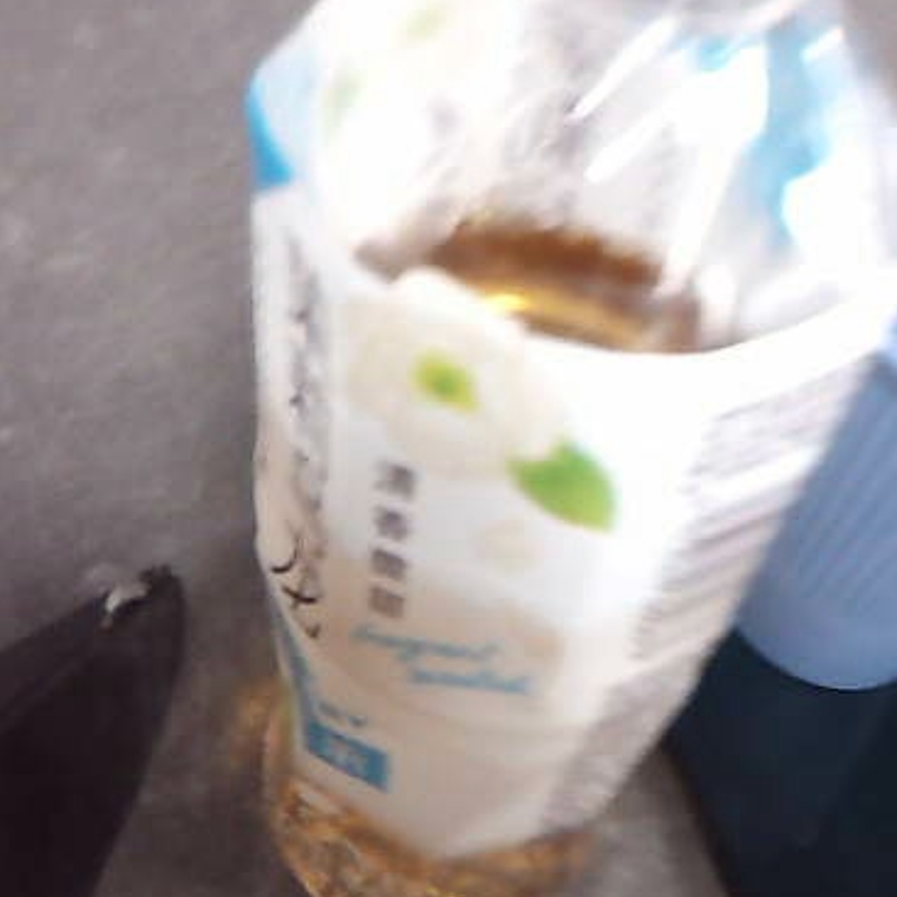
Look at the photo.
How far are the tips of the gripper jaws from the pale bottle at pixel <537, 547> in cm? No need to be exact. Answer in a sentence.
From the fingertips, the distance to the pale bottle at pixel <537, 547> comes to 2 cm.

